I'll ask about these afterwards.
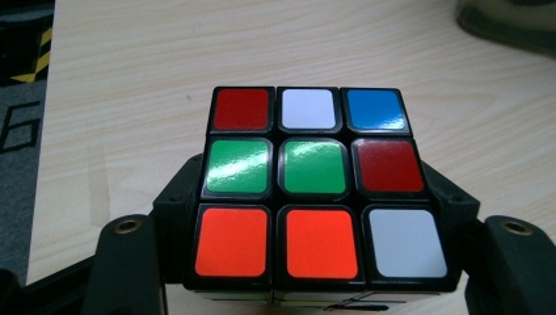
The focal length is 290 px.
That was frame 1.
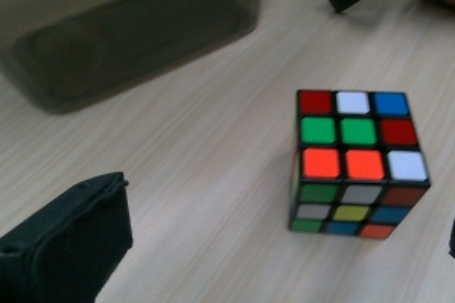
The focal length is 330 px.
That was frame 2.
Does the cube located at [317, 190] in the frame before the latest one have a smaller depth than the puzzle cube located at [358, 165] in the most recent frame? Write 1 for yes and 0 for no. 1
